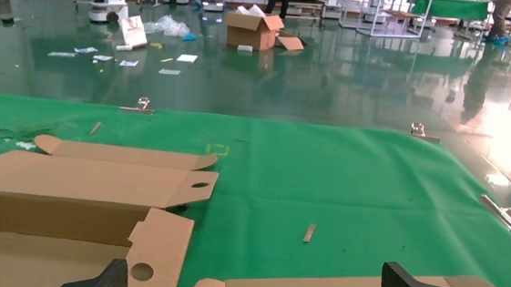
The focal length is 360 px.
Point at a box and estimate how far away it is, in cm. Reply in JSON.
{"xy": [250, 30], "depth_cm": 407.7}
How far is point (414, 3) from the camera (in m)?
4.79
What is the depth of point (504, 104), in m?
3.05
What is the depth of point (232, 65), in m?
3.56
